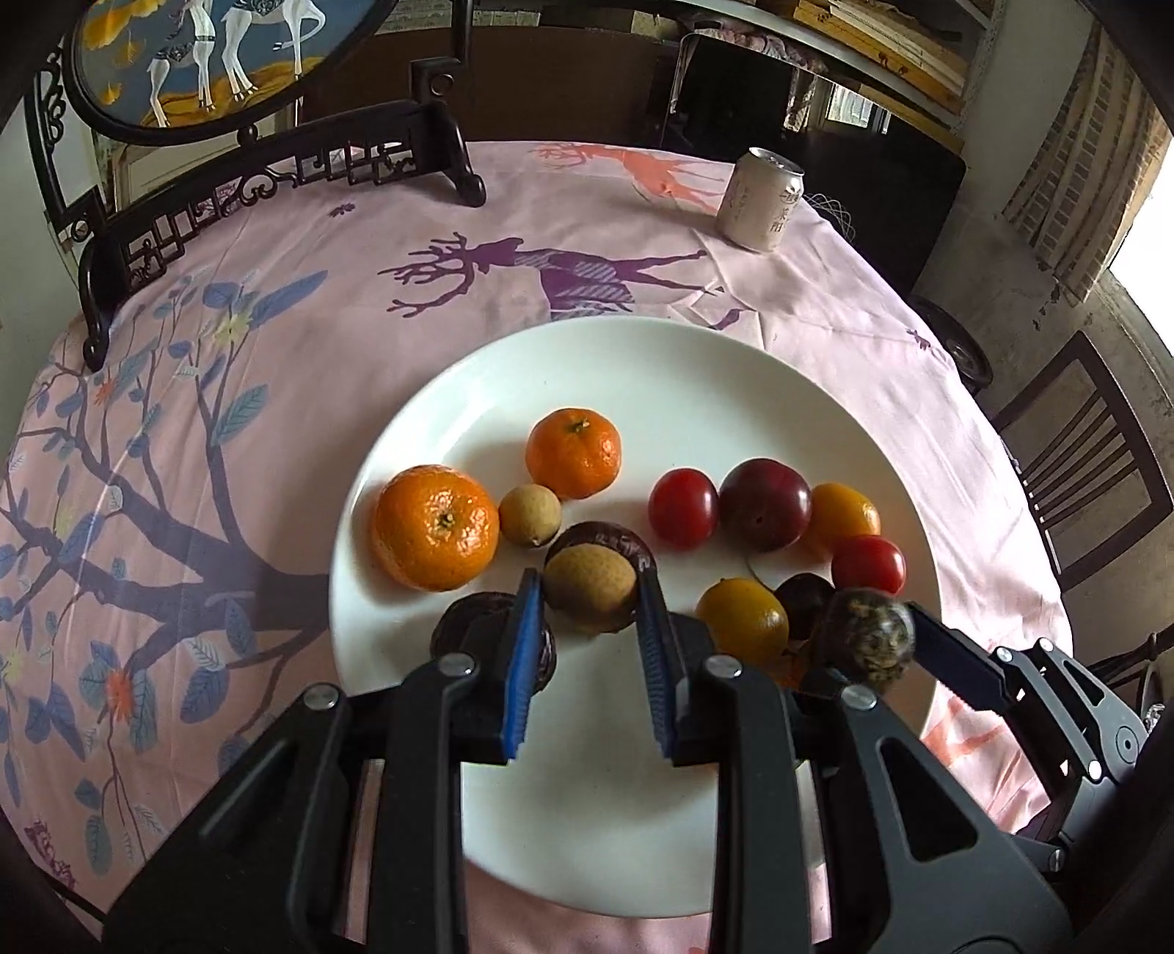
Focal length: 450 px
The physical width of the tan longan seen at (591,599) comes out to 2.5 cm.
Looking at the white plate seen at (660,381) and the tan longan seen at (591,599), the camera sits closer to the tan longan.
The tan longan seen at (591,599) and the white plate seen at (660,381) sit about 13.5 cm from each other.
